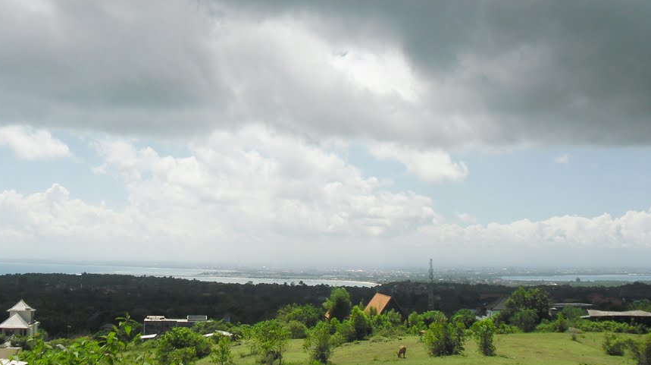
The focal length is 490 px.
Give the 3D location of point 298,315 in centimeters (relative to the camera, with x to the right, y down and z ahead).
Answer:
(-249, 1205, 4421)

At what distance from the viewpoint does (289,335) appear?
33427mm

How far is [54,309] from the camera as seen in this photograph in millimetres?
59085

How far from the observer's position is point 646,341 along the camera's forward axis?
1792cm

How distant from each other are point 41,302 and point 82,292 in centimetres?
1730

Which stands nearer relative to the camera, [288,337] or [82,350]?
[82,350]

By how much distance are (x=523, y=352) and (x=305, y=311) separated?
2669 cm

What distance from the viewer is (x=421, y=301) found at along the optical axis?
251 ft

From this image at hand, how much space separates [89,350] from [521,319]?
36594mm

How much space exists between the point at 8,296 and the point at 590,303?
80.6 m

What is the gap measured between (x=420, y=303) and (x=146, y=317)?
40289 millimetres

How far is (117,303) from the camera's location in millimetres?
68110

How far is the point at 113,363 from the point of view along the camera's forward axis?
386cm

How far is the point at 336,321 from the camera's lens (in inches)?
1426

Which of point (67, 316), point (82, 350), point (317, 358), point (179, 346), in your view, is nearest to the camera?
point (82, 350)

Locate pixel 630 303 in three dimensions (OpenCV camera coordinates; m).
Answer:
(36.30, 14.39, 58.68)

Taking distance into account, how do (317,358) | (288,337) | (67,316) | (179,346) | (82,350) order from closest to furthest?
(82,350)
(317,358)
(179,346)
(288,337)
(67,316)

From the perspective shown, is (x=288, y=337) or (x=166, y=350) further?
(x=288, y=337)

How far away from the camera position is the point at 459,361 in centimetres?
1936

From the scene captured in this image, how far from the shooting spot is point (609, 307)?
5612 centimetres

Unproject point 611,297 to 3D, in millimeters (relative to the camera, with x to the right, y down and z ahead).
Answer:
(42062, 16998, 72435)

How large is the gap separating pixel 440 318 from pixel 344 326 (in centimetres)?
673

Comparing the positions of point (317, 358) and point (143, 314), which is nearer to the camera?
point (317, 358)
